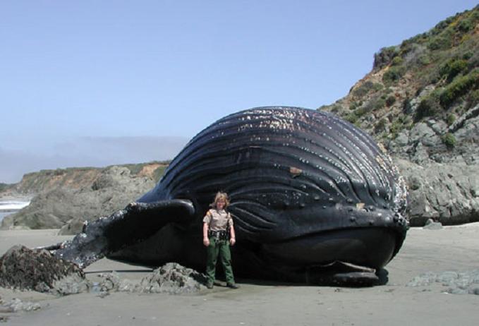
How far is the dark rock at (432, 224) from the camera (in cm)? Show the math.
Endpoints: (422, 227), (442, 227)
Physical size ≈ 39.1 cm
Size in the image = 442 - 422 = 20 px
Focal length ≈ 630 px
Depth = focal length * physical size / size in the image = 630 * 39.1 / 20 = 1231.7 cm
